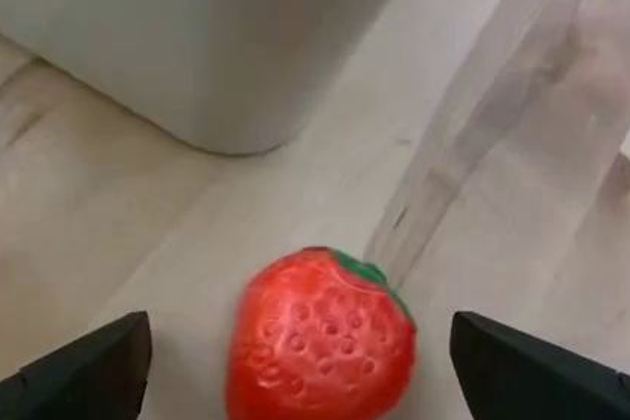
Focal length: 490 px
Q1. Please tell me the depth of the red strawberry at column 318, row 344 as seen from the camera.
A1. Roughly 9.4 cm

